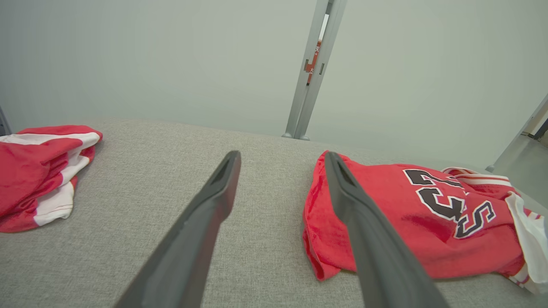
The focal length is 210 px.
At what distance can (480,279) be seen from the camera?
0.226m

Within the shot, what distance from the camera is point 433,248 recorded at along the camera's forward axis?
205 mm

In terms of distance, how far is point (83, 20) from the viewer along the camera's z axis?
53.4 centimetres

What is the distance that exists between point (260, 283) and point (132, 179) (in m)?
0.196

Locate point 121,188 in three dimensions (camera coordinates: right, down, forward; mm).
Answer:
(-179, 48, 243)

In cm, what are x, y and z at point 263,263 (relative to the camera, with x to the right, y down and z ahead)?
(-0.9, 11.1, 19.9)

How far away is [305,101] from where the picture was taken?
0.714 meters

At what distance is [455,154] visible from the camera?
898mm

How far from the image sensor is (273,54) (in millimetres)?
626

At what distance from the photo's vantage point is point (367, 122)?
0.776 metres

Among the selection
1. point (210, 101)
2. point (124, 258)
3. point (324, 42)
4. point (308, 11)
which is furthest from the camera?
point (210, 101)

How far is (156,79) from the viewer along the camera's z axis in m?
0.632

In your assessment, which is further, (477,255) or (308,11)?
(308,11)

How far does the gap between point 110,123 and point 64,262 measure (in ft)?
0.919

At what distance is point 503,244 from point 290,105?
589 millimetres

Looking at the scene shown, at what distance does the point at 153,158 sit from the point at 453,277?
1.320 ft

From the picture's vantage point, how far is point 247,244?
0.213 meters

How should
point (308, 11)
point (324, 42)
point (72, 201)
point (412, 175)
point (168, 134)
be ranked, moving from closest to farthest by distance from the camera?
point (72, 201) → point (412, 175) → point (168, 134) → point (308, 11) → point (324, 42)

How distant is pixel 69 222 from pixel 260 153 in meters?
0.252

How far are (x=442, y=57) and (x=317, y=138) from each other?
1.606 feet

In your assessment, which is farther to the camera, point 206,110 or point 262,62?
point 206,110

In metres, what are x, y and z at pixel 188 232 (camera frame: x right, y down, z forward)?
(-0.026, 0.026, 0.064)

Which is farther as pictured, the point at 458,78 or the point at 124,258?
the point at 458,78
